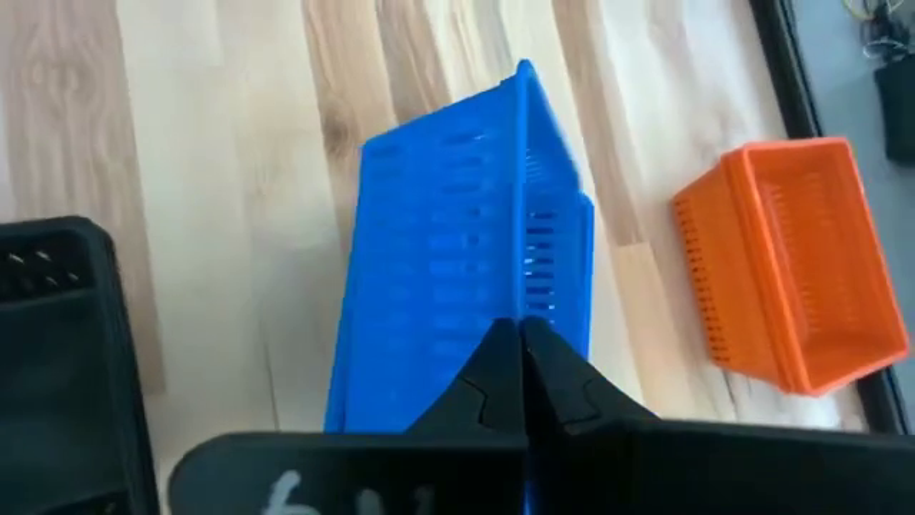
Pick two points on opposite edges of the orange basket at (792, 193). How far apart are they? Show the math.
Real span ~ 12.5 cm
Opposite edges: (696, 295), (877, 241)
Apparent span = sqrt((877 - 696)**2 + (295 - 241)**2) = 189 px
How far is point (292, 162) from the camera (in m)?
0.24
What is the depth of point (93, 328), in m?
0.20
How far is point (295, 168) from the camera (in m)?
0.24
